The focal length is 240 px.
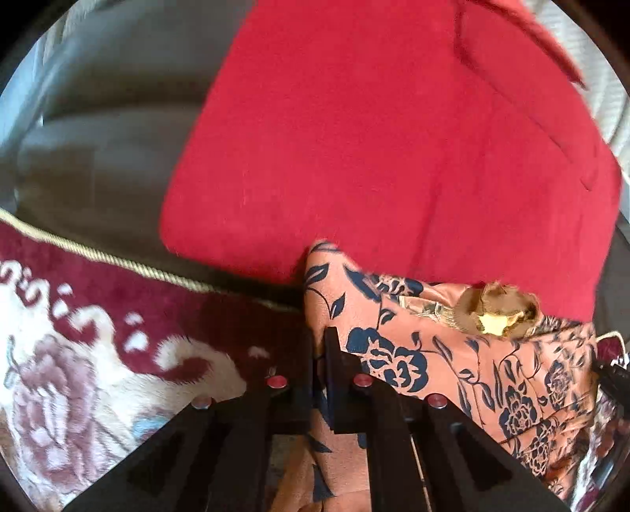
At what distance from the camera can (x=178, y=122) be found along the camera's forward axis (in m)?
0.165

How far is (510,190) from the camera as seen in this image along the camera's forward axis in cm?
20.8

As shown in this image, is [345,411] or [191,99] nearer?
[345,411]

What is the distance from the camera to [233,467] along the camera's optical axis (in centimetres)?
4.5

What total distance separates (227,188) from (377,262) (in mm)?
148

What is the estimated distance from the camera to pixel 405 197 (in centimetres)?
20.6

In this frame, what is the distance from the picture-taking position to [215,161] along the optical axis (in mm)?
178

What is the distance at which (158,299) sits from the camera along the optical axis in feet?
0.540

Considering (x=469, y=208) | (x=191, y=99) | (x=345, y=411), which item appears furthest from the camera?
(x=469, y=208)

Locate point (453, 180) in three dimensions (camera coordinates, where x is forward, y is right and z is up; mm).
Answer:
(204, 143, 91)

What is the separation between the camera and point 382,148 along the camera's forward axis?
19.0 cm

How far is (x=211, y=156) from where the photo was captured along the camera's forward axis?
0.176 meters

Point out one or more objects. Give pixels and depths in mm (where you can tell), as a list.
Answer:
- red cushion (393, 138): 187 mm
- floral plush blanket (79, 374)
- gold ornament (496, 319): 201 mm

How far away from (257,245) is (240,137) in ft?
0.311

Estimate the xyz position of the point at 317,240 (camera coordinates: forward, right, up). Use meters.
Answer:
(0.206, 0.004, 0.025)

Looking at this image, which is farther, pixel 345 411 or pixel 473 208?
pixel 473 208

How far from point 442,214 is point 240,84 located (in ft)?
0.736

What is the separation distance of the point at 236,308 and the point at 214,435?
129 mm
